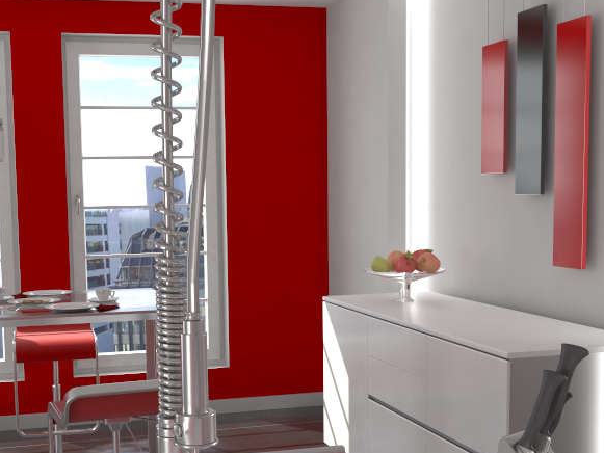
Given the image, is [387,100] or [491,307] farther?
[387,100]

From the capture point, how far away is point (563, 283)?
13.2 ft

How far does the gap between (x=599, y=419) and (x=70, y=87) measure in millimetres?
3749

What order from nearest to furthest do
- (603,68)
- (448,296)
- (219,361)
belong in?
(603,68) < (448,296) < (219,361)

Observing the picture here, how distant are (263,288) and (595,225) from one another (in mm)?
2625

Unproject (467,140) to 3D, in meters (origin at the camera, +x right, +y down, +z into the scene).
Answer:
(0.83, -0.43, 4.79)

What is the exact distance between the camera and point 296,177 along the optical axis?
603 cm

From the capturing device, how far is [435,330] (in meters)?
3.65

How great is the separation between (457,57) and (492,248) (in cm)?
103

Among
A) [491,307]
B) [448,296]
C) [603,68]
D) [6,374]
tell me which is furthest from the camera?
[6,374]

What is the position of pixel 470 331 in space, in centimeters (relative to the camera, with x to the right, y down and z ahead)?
(65, 41, 361)

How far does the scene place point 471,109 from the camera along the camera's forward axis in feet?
15.6

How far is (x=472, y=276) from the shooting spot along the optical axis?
4.76 metres

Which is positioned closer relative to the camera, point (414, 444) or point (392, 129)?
point (414, 444)

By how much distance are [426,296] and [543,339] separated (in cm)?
139

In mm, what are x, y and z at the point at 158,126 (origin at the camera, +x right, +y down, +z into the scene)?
(-157, -110, 1011)

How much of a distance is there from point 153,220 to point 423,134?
180cm

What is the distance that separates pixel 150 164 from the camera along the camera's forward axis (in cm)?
584

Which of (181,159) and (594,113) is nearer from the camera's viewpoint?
(594,113)

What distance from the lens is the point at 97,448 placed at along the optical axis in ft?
16.7

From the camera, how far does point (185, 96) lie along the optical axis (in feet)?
19.4

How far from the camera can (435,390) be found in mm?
3658

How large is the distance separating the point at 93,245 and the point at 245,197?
1019 mm
